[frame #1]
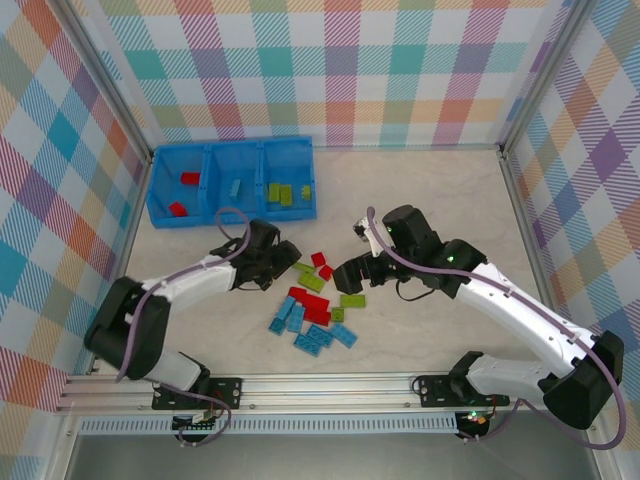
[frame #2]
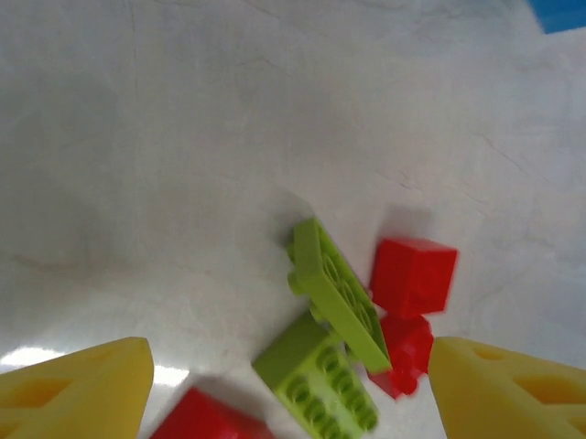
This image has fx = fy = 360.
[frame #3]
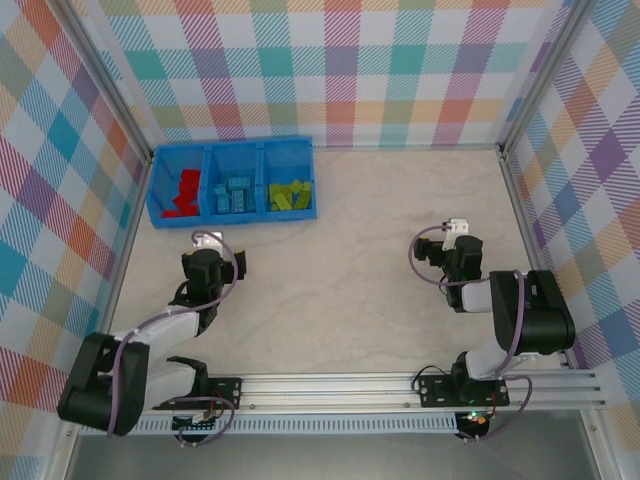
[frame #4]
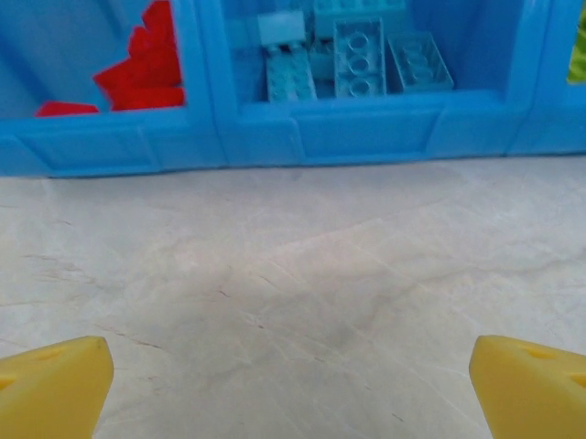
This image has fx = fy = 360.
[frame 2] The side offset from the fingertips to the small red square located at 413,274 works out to 5.3 centimeters right.
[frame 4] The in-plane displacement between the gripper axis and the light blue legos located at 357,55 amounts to 4.5 centimeters right and 6.7 centimeters up.
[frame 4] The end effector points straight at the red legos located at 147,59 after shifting 11.3 centimeters left and 6.3 centimeters up.
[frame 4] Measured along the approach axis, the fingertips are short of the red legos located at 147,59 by 24.7 centimeters.
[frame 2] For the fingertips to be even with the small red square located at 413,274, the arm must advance 6.0 centimeters.
